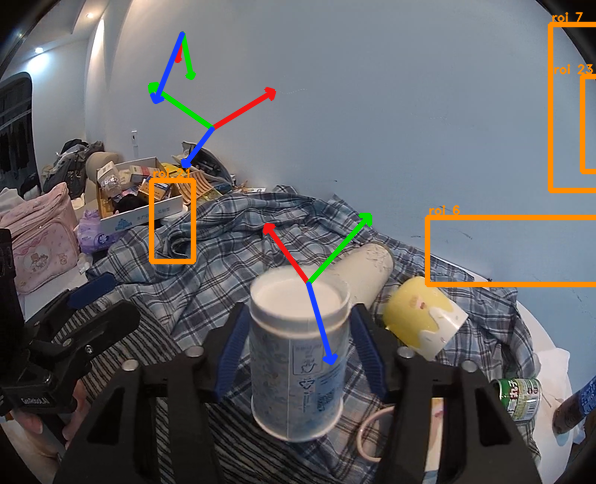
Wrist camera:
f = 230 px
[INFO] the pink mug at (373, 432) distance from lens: 6.7 in
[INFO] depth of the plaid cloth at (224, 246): 15.5 in
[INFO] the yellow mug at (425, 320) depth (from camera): 8.8 in
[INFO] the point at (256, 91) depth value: 19.2 in
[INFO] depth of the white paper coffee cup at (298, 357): 4.3 in
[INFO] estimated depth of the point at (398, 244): 19.0 in
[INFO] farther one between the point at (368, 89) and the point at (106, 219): the point at (368, 89)
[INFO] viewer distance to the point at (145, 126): 32.7 in
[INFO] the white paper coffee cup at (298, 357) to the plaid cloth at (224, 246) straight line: 12.5 in
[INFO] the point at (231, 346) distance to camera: 3.4 in
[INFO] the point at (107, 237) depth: 13.4 in
